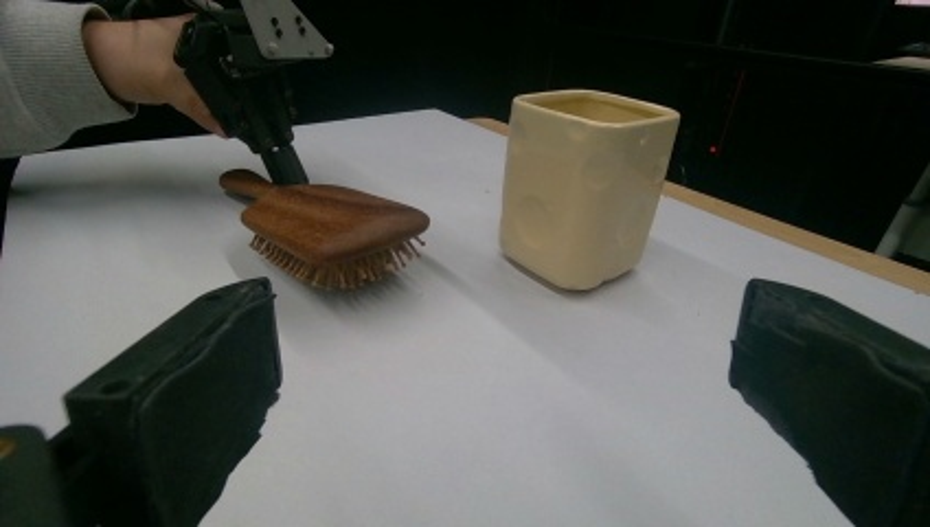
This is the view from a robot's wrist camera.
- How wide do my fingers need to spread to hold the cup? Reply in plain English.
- 0.098 metres or so.
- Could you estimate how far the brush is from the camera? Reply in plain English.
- The camera is 0.259 metres from the brush.
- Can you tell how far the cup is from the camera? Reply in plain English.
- The camera is 0.250 metres from the cup.
